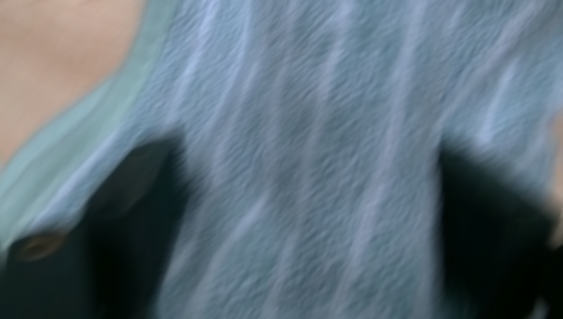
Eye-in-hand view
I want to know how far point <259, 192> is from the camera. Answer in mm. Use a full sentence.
Point <259, 192> lies at roughly 86 millimetres from the camera.
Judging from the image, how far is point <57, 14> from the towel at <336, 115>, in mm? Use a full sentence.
The real-world distance between point <57, 14> and the towel at <336, 115> is approximately 109 millimetres.
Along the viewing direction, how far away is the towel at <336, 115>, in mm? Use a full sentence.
Seen from the camera, the towel at <336, 115> lies at a depth of 80 millimetres.
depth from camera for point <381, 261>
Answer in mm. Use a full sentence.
Point <381, 261> sits 70 millimetres from the camera.
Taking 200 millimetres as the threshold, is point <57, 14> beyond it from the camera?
Nope
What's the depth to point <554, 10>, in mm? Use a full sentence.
The range from the camera to point <554, 10> is 114 millimetres.
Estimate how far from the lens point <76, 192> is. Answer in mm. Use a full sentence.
The range from the camera to point <76, 192> is 89 millimetres.
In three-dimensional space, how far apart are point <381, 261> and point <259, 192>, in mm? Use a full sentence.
From point <381, 261> to point <259, 192> it is 29 millimetres.
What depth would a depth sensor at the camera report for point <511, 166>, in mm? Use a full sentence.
In camera coordinates, point <511, 166> has a depth of 100 millimetres.
